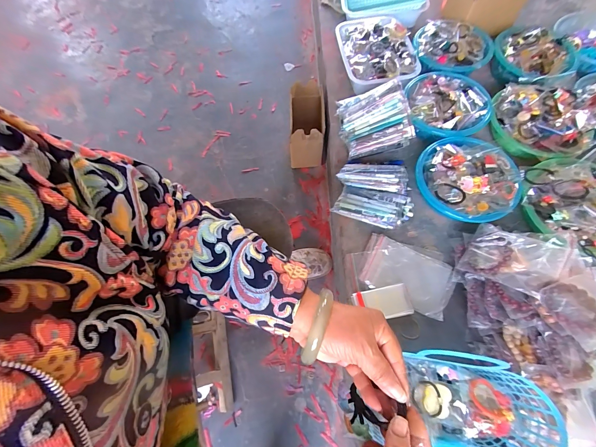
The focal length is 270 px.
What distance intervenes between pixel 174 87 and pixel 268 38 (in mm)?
488

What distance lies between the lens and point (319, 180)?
95.1cm

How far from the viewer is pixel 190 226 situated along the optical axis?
11.86 inches

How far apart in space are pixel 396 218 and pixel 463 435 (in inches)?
15.90

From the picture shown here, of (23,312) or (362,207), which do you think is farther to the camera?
(362,207)

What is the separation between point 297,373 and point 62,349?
649mm

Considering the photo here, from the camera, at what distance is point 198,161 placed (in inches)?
39.72

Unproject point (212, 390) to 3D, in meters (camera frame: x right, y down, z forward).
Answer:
(-0.220, 0.432, 0.707)

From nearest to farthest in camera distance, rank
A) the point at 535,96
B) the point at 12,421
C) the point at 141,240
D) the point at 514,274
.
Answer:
the point at 12,421, the point at 141,240, the point at 514,274, the point at 535,96

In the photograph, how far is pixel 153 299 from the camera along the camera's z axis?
26.6 centimetres

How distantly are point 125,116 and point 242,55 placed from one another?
1.858 feet

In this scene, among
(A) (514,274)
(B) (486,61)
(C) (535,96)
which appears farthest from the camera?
(B) (486,61)

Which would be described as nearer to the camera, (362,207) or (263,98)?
(362,207)

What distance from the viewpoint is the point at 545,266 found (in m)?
0.518

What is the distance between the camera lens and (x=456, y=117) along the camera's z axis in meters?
0.691

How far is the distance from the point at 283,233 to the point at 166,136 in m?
0.925

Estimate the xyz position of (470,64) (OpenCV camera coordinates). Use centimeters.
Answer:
(48.2, -44.3, 76.6)

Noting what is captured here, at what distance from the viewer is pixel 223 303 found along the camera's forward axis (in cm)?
28.9

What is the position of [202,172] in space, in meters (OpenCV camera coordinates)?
(-0.341, -0.180, 0.978)

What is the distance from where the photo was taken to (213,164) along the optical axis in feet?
3.266

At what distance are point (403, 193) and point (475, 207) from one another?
15.1cm

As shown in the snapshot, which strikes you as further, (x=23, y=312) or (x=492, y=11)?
(x=492, y=11)

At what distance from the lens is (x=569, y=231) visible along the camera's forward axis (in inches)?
22.97
